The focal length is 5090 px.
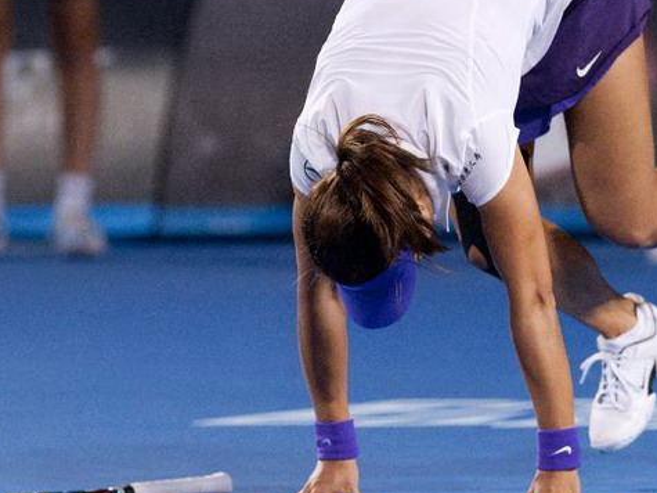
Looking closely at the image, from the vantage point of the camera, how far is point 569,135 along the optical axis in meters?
10.7

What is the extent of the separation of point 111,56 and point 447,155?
1245cm

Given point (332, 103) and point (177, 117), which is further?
point (177, 117)

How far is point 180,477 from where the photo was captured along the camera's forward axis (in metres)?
10.5

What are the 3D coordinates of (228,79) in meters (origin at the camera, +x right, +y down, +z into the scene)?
(-0.41, -0.69, 21.00)

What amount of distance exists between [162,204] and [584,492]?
37.6 feet

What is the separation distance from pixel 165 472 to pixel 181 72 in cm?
1054

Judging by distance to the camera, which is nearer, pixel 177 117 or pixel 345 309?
pixel 345 309

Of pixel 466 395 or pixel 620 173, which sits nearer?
pixel 620 173

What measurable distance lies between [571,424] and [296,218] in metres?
0.64

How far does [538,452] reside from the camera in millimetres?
9486

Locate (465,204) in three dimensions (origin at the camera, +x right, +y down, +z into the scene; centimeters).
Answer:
(29, -9, 1073)

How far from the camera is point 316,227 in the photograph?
895 centimetres

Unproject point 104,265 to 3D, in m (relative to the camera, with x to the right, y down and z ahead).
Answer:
(-0.86, 0.07, 19.53)

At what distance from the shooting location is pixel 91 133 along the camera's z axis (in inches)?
772

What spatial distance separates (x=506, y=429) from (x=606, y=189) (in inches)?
45.6

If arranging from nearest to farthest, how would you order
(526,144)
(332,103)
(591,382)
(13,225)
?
(332,103) < (526,144) < (591,382) < (13,225)

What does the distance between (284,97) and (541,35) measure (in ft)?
35.3

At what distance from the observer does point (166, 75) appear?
21.2 metres

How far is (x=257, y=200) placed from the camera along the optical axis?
21140mm

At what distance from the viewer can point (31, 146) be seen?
21328mm

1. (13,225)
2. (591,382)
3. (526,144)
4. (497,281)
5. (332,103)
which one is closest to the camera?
(332,103)

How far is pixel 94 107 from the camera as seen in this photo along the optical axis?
768 inches
